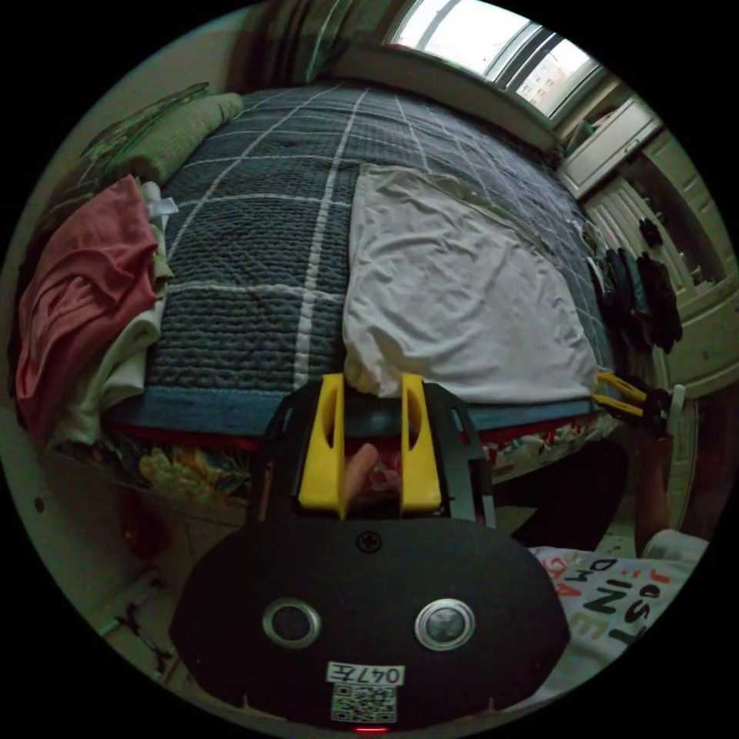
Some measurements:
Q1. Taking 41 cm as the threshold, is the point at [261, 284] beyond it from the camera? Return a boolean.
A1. false

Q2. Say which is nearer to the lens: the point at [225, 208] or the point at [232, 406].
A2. the point at [232, 406]

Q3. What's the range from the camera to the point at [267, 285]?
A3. 21.6 cm

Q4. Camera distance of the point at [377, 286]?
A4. 24.6 cm

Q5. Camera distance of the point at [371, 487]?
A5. 21.5 cm

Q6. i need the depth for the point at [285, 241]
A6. 23.8 cm

